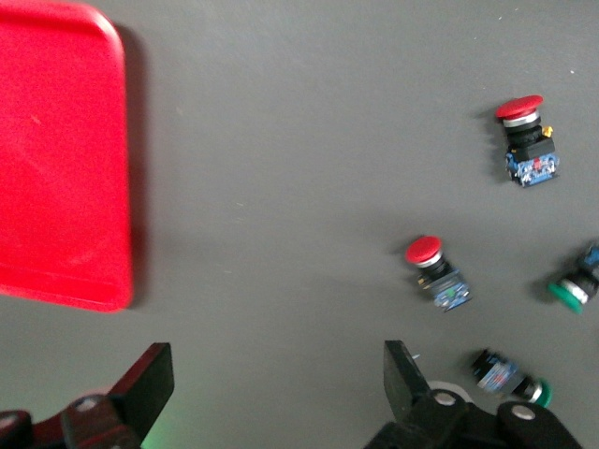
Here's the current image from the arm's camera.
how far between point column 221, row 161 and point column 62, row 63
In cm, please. approx 19.4 centimeters
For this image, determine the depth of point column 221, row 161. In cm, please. It's about 39.5 centimeters away.
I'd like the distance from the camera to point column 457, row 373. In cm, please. Point column 457, row 373 sits about 44.3 centimeters away.
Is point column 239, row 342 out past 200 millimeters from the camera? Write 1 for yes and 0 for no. 1
